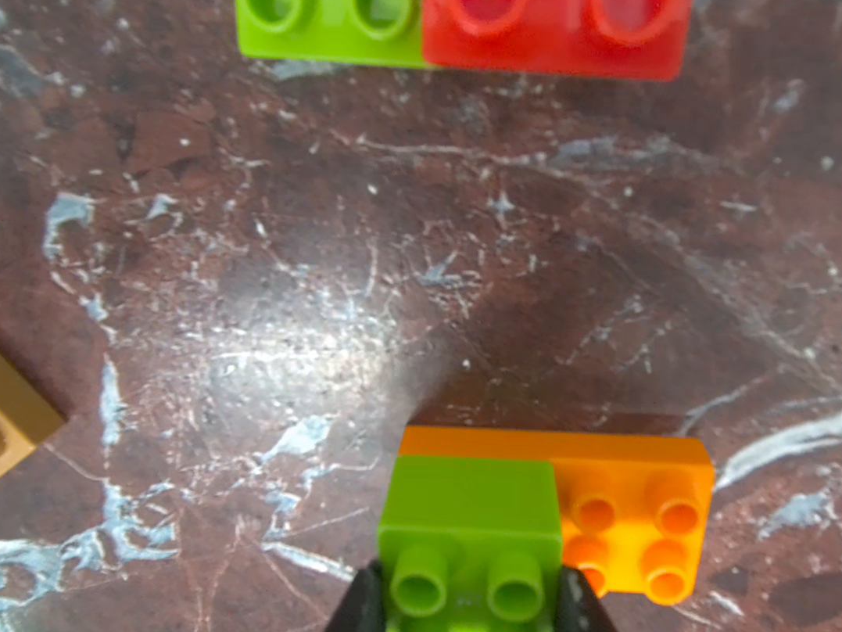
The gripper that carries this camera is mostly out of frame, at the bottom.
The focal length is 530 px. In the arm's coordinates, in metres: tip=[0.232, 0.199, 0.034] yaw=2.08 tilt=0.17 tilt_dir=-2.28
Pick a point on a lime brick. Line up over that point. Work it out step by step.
Lime brick: at (471, 524)
Where the gripper would land: (469, 593)
Gap right in the picture ≈ 0.000 m
Gap up in the picture ≈ 0.015 m
Picture right, in the arm's axes = (cos(yaw), sin(yaw)) = (cos(2.08), sin(2.08)) = (-0.487, 0.873)
Picture up, in the arm's axes = (-sin(yaw), cos(yaw)) = (-0.873, -0.487)
Move = gap right * picture right + gap up * picture up = 0.000 * (-0.487, 0.873) + 0.015 * (-0.873, -0.487) = (-0.013, -0.007) m
Target = tip + move = (0.232, 0.199) + (-0.013, -0.007) = (0.219, 0.192) m
Distance to move = sqrt((-0.013)^2 + (-0.007)^2) = 0.015 m
Lined up already (within 0.02 m)? 0.015 < 0.02, so yes
